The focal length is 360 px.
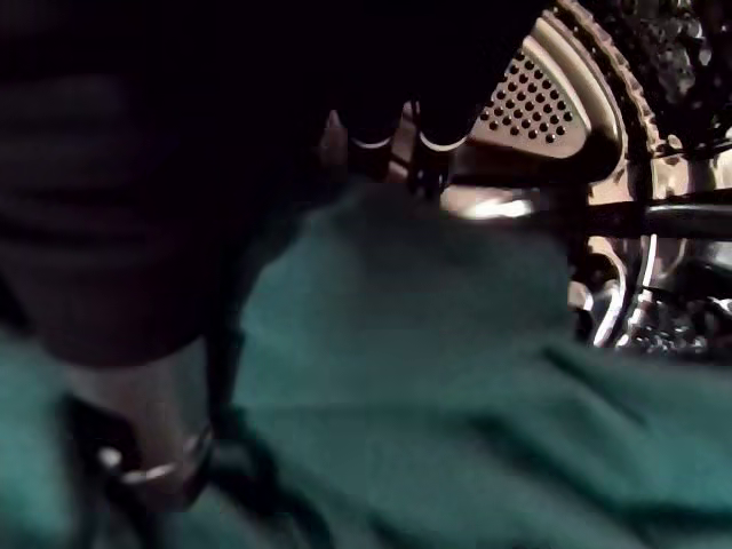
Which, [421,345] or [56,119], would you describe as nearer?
[56,119]

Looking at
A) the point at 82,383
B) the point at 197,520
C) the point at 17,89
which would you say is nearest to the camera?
the point at 17,89

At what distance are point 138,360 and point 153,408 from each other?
0.014 m

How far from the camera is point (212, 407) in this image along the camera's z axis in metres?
0.091

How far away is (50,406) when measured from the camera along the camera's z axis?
80mm

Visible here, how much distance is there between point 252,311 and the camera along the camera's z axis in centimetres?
8.7

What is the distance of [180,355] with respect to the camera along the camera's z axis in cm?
7.4

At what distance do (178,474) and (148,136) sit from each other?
0.078m

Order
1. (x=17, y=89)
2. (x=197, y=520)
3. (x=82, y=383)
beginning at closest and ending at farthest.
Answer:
(x=17, y=89) < (x=82, y=383) < (x=197, y=520)

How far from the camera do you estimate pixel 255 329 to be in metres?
0.087

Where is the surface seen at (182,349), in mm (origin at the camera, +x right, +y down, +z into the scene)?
(-36, 11, 74)

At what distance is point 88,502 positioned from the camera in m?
0.087

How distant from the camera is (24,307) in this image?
0.060 metres

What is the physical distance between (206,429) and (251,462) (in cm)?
1.5

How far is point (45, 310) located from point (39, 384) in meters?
0.034

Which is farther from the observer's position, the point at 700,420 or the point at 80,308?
the point at 700,420

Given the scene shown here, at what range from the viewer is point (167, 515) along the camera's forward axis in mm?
94

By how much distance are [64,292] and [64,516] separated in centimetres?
6.4

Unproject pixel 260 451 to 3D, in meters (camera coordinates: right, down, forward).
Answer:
(-0.025, 0.040, 0.093)

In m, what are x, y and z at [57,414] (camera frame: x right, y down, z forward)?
(-0.068, 0.027, 0.081)

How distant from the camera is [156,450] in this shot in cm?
8.3

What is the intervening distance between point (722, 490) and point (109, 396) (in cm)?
13.6

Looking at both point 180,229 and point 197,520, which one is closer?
point 180,229
